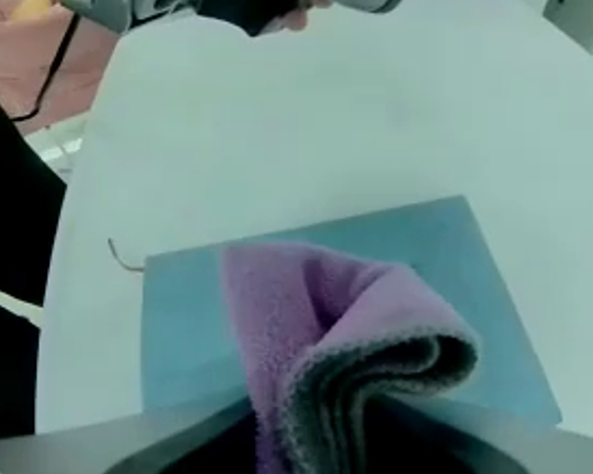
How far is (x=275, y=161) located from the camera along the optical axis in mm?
255

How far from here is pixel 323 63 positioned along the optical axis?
1.049 feet

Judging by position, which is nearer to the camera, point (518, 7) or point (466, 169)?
point (466, 169)

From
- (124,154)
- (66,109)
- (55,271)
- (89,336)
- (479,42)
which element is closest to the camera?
(89,336)

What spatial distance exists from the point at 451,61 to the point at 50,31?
1.020 metres

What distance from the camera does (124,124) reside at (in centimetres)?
30.0

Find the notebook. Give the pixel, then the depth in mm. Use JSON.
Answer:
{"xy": [494, 306], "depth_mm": 181}

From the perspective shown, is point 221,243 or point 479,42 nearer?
point 221,243

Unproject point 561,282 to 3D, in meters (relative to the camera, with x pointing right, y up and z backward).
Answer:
(0.179, -0.033, -0.182)

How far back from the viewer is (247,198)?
239 millimetres

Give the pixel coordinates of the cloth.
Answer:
[312, 349]

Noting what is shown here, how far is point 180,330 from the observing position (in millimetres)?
192

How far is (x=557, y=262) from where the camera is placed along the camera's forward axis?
19.0 cm

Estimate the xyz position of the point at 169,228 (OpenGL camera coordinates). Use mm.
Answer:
(-93, 6, -232)

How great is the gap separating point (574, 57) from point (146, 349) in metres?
0.574

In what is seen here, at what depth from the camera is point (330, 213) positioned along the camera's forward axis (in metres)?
0.226

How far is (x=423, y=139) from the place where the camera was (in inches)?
10.05

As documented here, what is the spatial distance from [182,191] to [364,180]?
0.140 m

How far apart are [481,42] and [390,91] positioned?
179 mm
